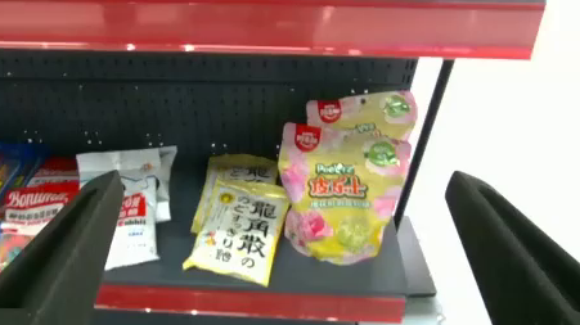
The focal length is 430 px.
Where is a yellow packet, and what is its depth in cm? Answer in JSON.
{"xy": [238, 238], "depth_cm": 66.5}
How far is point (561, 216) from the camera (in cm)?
141.9
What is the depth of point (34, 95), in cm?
75.8
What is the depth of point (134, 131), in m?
0.808
